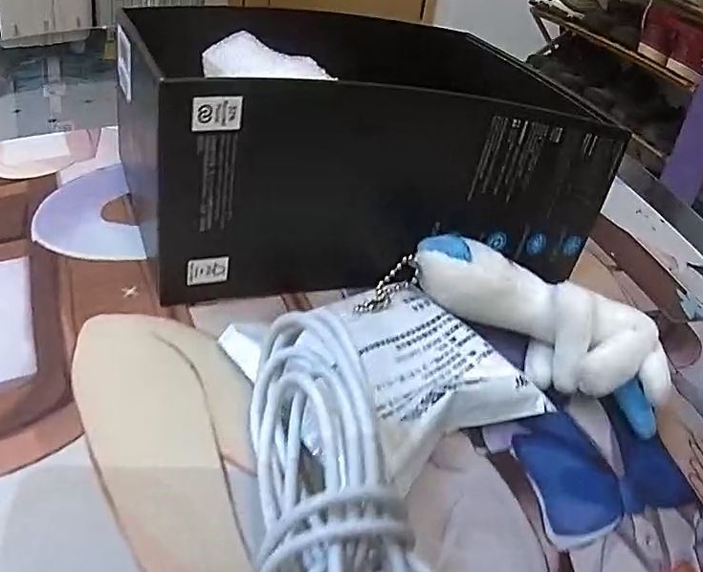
point 407,70 range from camera = 29 cm.
more distant of point 252,443 / point 582,400 = Point 582,400.
range to point 625,120 = 149 cm.
distance point 407,70 to point 252,443 = 22 cm.
point 561,257 distance from viewpoint = 24 cm.
larger camera distance point 21,389 or point 93,278 = Point 93,278.
distance point 93,278 to point 625,120 = 164 cm.
